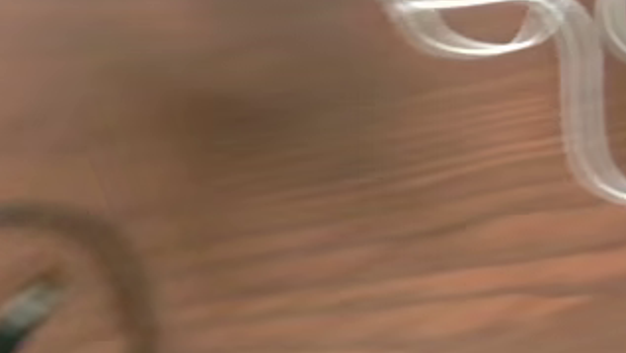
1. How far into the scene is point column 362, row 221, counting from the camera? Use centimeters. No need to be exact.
~32 cm.
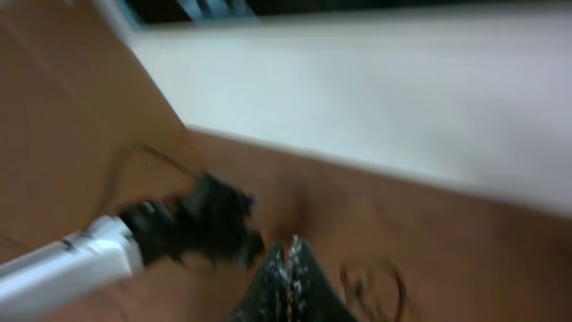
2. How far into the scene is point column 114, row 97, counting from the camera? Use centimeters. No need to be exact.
~92 cm.
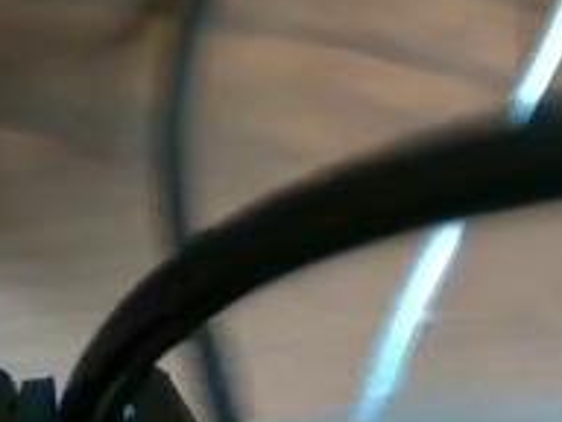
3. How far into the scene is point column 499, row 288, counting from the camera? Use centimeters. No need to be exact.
~19 cm.
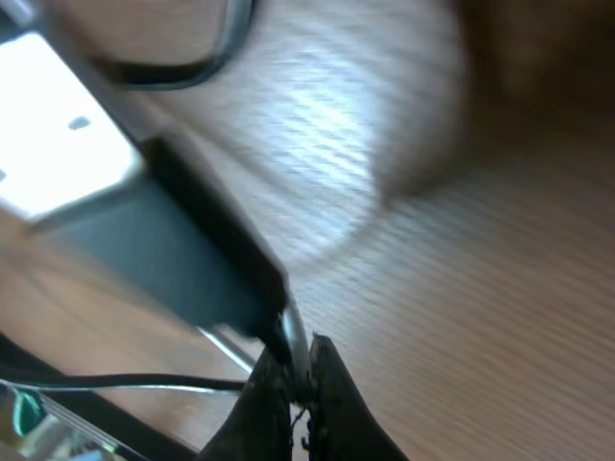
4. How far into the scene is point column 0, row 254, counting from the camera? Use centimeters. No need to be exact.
~22 cm.
